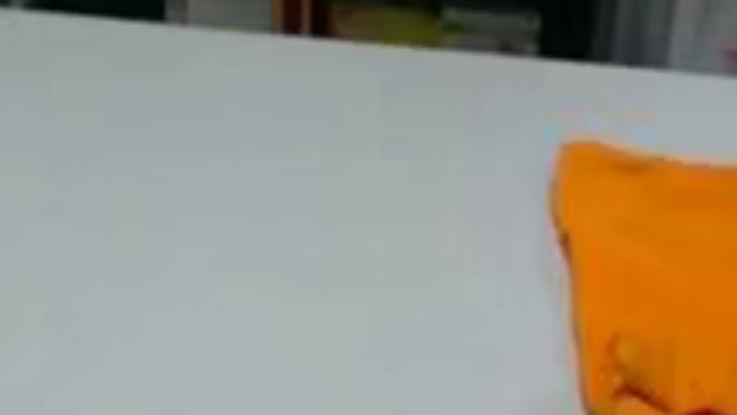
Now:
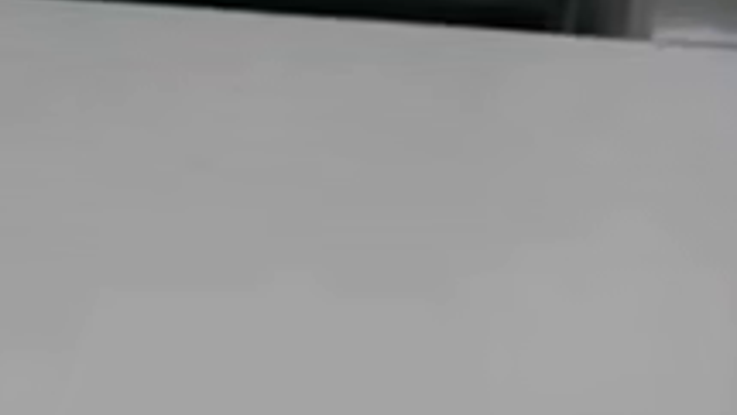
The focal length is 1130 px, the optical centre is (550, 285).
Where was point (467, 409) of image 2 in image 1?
[504, 238]
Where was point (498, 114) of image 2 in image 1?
[532, 103]
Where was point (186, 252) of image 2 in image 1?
[317, 159]
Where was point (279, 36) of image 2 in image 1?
[374, 55]
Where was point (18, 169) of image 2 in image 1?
[201, 115]
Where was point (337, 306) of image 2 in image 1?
[418, 189]
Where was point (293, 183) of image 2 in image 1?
[386, 130]
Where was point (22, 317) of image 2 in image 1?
[213, 182]
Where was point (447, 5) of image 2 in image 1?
hidden
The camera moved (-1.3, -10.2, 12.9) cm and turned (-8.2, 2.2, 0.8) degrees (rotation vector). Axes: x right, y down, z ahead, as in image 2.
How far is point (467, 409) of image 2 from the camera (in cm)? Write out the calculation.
In image 1: (504, 238)
Lens distortion: small
With the camera's turn undone = (504, 238) rotated by (8.2, -2.2, -0.8) degrees = (457, 75)
Disparity in y = 75 - 409 = -334 px
Pixels from centre = 75 - 285 = -210 px
Depth = (focal length × move down - pixels from centre × move ahead) / disparity = (1130 × (-10.2) - (-210) × 12.9) / (-334) = (-11526 - (-2709)) / (-334) = -8817 / (-334) = 26.4 cm
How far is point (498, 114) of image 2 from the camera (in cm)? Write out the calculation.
In image 1: (532, 103)
Lens distortion: small
With the camera's turn undone = (532, 103) rotated by (8.2, -2.2, -0.8) degrees = (483, -68)
Disparity in y = -68 - 114 = -182 px
Pixels from centre = -68 - 285 = -353 px
Depth = (focal length × move down - pixels from centre × move ahead) / disparity = (1130 × (-10.2) - (-353) × 12.9) / (-182) = (-11526 - (-4553.7)) / (-182) = -6972.3 / (-182) = 38.3 cm
